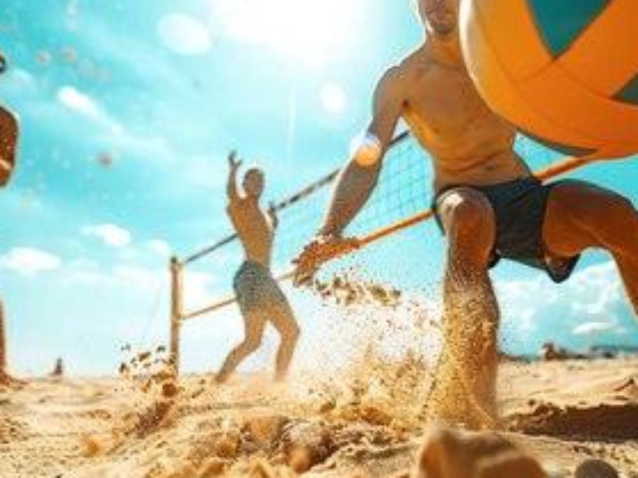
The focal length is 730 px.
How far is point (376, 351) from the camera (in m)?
2.221
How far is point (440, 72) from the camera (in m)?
2.468
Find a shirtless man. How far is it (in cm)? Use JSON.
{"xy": [501, 218], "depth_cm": 218.3}
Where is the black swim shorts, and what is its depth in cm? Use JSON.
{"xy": [517, 225], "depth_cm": 216.9}
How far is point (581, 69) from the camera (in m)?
1.634
